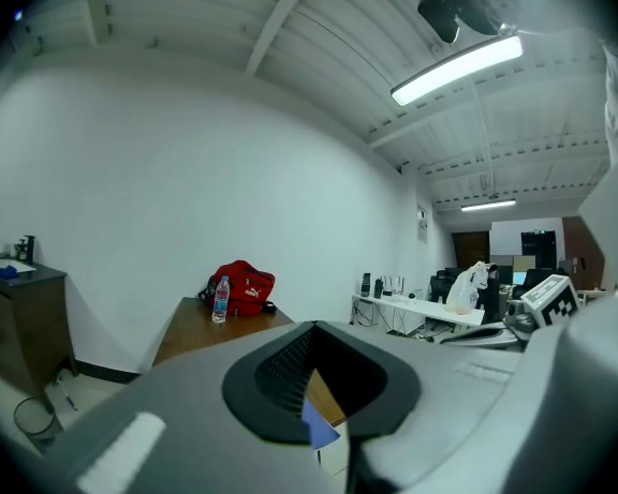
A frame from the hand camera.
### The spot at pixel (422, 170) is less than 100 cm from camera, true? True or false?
false

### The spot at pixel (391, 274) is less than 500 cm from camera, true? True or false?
true

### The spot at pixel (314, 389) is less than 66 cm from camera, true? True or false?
true

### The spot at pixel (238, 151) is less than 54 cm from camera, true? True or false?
false

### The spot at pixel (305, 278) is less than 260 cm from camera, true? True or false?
true

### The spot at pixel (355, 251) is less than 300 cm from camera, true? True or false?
true

